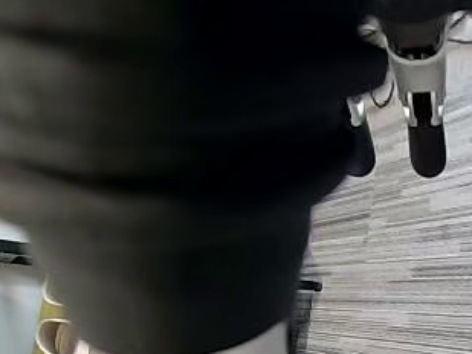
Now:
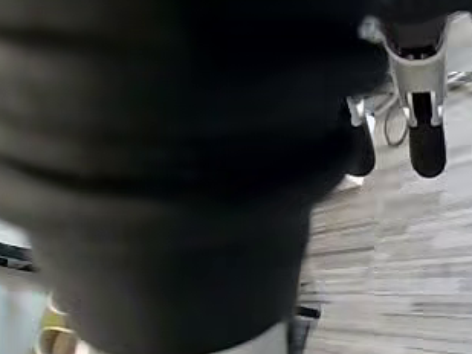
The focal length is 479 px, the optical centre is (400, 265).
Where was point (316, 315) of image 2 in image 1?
[318, 287]
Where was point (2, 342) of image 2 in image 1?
[5, 339]
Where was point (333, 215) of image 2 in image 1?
hidden
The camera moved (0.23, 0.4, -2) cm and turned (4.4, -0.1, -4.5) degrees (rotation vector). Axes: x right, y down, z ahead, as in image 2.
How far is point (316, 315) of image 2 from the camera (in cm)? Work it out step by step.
Same point in image 1: (318, 287)
Lens distortion: small
Without the rotation = (318, 287) rotated by (-4.4, 0.1, 4.5) degrees = (315, 317)
Shift in y = 317 - 315 = 2 px, too small to triangulate
Depth by eye: about 120.2 cm
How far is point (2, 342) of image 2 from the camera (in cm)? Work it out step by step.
Same point in image 1: (5, 339)
Lens distortion: small
Without the rotation = (5, 339) rotated by (-4.4, 0.1, 4.5) degrees = (-5, 345)
Shift in x = -5 - 2 = -7 px, too small to triangulate
Depth by eye: about 99.3 cm
